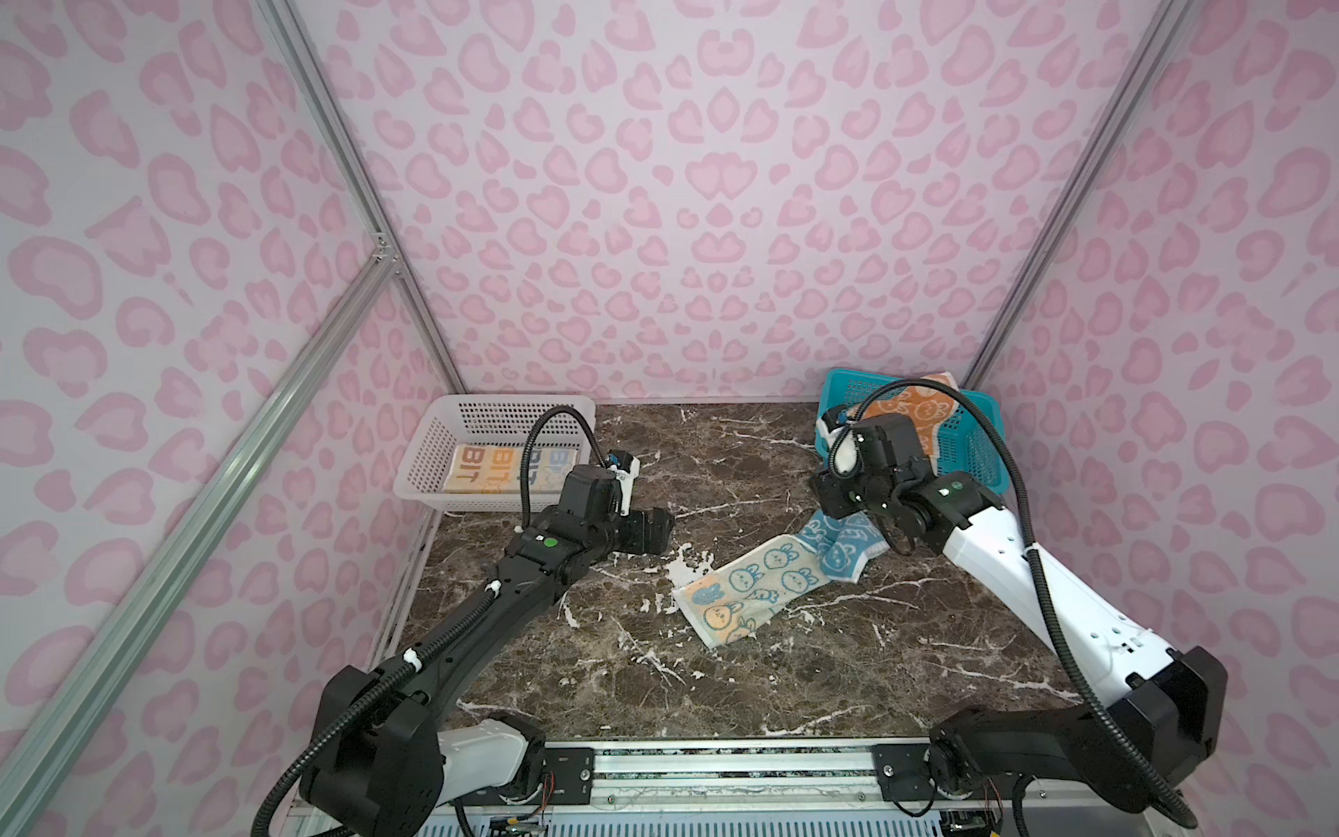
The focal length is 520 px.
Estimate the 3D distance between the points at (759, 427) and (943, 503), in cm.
66.2
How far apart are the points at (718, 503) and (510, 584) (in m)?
0.567
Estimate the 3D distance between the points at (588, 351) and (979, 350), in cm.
86.6
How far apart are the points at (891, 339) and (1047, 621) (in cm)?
81.5
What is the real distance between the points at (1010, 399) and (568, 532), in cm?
98.2
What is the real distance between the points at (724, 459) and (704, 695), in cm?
47.6
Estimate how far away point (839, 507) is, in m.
0.715
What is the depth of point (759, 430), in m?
1.176
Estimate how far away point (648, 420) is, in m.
1.197
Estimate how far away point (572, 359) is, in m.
1.174
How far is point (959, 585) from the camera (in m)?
0.939
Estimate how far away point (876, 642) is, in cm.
87.2
